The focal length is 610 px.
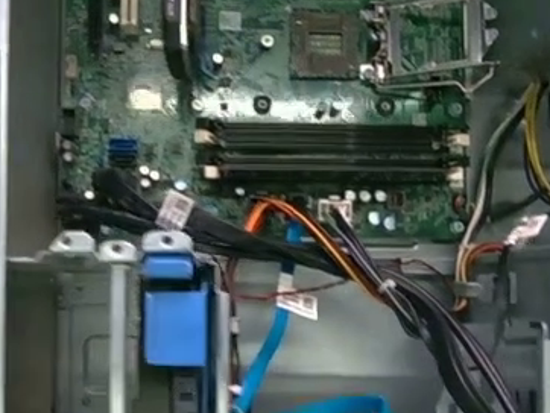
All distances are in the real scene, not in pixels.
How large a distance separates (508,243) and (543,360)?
10.0 centimetres

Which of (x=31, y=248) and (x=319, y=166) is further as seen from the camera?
(x=319, y=166)

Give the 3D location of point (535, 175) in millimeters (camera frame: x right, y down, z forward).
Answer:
(148, -17, 353)

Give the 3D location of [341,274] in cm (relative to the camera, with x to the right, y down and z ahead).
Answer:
(3.4, 3.5, 31.2)

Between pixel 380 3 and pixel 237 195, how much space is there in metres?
0.144

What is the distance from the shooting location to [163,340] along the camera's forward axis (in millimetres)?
211

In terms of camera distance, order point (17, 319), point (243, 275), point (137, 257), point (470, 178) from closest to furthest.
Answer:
point (137, 257)
point (17, 319)
point (243, 275)
point (470, 178)

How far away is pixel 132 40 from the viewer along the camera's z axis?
0.368 m

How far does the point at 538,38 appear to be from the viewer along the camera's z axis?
12.50 inches

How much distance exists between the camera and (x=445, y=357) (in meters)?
0.270

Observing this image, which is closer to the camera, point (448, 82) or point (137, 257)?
point (137, 257)

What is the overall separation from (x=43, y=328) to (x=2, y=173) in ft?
0.486

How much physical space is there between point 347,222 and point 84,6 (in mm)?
204

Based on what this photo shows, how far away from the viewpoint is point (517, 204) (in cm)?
38.4

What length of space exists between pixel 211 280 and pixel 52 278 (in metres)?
0.164

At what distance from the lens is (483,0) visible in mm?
371

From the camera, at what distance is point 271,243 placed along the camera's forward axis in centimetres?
29.9

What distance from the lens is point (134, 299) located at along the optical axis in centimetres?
22.0

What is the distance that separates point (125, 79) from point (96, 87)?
18 mm

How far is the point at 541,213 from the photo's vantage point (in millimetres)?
385

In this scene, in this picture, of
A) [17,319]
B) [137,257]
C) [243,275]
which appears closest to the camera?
[137,257]

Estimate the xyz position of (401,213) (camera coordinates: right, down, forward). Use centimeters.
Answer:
(7.6, 0.5, 36.8)

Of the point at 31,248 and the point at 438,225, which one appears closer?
the point at 31,248
